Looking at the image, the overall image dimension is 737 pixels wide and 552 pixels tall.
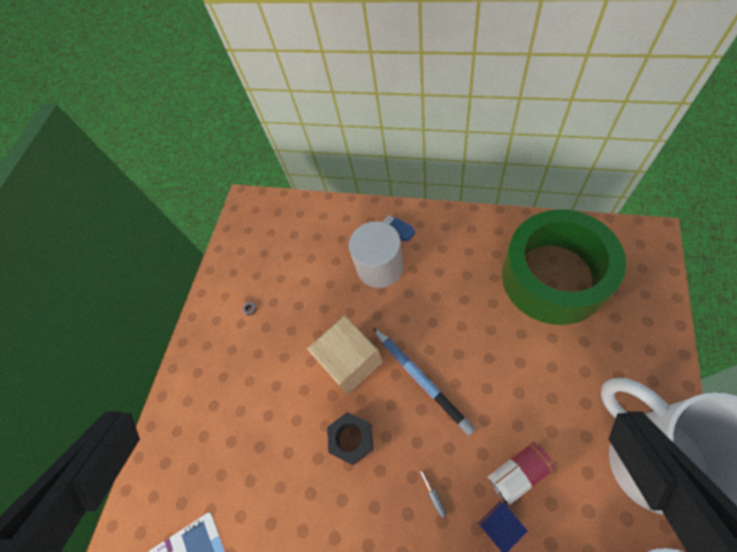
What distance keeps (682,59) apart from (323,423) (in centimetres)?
51.8

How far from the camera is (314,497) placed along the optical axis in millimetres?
387

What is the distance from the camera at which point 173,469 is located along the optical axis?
1.359ft

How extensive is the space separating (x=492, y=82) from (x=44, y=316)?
59.7 centimetres

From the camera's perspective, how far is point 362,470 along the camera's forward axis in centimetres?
39.1

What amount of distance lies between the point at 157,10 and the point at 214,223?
1.458 m

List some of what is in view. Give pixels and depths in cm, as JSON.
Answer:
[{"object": "block", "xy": [346, 354], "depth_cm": 39.2}, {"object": "plug", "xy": [434, 496], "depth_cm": 36.7}, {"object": "battery", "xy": [522, 473], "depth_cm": 34.9}, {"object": "pen", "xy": [426, 384], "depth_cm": 40.7}, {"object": "nut", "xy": [337, 431], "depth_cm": 39.4}, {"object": "cylinder", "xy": [377, 254], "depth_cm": 42.8}]

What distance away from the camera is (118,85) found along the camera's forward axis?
202.1 cm

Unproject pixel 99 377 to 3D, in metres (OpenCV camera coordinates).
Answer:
(-0.374, 0.142, 0.608)

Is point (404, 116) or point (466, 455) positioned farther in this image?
point (404, 116)

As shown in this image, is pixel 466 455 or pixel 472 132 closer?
pixel 466 455

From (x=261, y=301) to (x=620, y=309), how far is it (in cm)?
37.3

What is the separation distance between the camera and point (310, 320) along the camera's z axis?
464mm

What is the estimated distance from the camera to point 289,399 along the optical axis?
1.406ft

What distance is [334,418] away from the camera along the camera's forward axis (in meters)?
0.415

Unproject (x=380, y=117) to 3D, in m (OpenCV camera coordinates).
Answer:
(0.017, -0.216, 0.589)

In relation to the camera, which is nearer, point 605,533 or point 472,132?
point 605,533

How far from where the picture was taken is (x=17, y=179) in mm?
470
